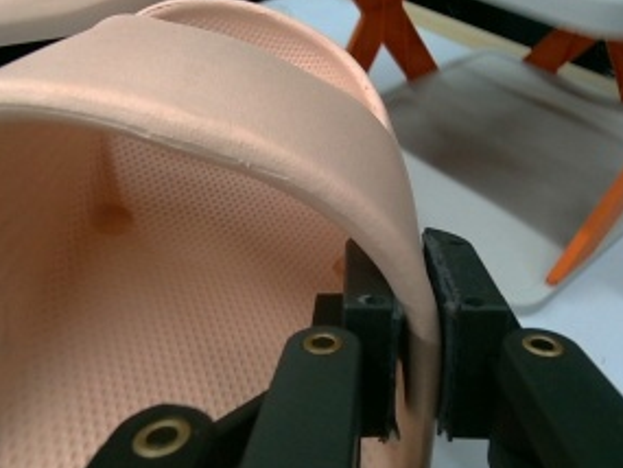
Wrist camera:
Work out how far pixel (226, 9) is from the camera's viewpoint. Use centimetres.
around 16.8 centimetres

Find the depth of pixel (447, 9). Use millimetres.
around 1596 millimetres

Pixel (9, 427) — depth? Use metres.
around 0.102 metres

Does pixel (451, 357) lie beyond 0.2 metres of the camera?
no

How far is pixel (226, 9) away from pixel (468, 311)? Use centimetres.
around 14.4 centimetres

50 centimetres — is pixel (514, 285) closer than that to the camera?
yes

